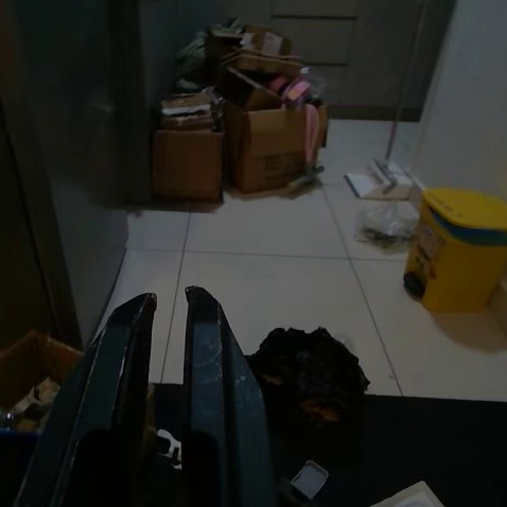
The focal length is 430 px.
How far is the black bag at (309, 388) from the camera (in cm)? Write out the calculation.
True size ≈ 27.6 cm
Opposite edges: (260, 344), (358, 432)
Apparent size = sqrt((358 - 260)^2 + (432 - 344)^2) = 132 px
Distance = focal length * true size / apparent size = 430 * 27.6 / 132 = 89.9 cm
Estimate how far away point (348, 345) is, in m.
1.135
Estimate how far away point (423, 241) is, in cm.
125.2
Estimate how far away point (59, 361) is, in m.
0.889
